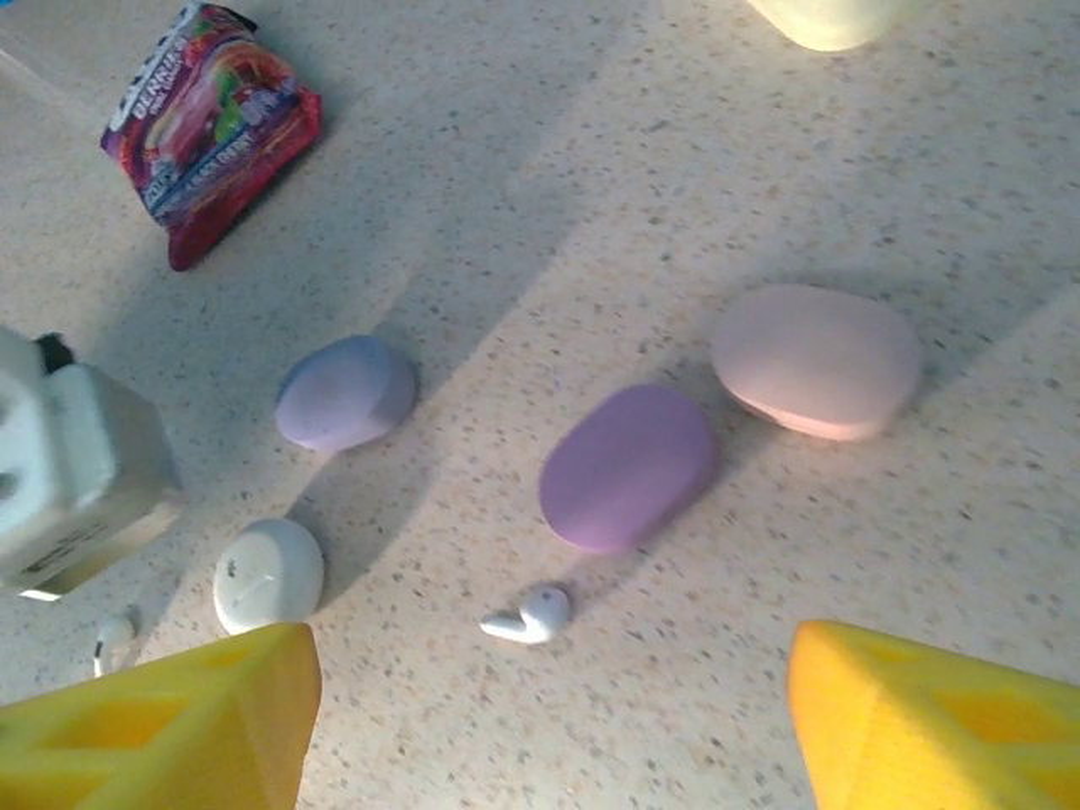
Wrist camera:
* **Distance (the lilac case at column 346, row 392, the round white case at column 269, row 572):** 7.6 cm
* **the lilac case at column 346, row 392 width:** 4.4 cm
* **the purple case at column 628, row 464 breadth:** 4.1 cm
* **width across the pink case at column 817, row 360:** 5.8 cm
* **the white earbud width, estimated:** 1.4 cm
* **less depth (the lilac case at column 346, row 392 vs the purple case at column 628, row 464):** The purple case
* **the purple case at column 628, row 464 longest visible dimension:** 5.9 cm
